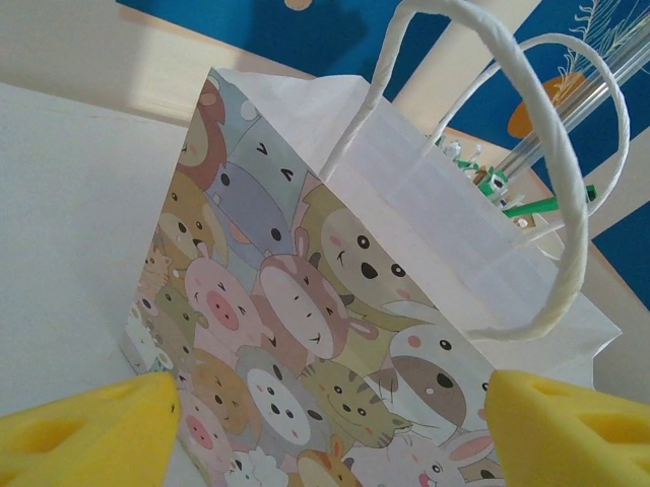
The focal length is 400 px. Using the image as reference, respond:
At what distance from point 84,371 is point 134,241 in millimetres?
140

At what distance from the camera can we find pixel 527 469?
7.6cm

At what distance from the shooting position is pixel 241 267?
0.20 metres

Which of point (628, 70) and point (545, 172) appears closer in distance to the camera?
point (628, 70)

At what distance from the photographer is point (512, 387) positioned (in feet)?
0.27

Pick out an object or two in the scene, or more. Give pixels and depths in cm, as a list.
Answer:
- animal-print white paper bag (305, 304): 18.1 cm

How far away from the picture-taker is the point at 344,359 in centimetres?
17.8

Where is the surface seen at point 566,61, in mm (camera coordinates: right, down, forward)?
(437, -330, 717)

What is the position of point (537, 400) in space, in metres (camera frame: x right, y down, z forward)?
(0.039, 0.029, 0.073)

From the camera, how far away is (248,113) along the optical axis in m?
0.17

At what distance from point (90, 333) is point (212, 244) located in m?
0.20

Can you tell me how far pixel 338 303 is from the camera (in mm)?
168

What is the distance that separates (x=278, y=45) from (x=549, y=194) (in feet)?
2.13

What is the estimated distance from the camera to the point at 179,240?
225 millimetres

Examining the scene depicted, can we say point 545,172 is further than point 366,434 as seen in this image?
Yes

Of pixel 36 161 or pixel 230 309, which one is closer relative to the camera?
pixel 230 309

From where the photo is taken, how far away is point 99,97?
0.51m

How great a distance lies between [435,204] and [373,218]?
0.04 metres
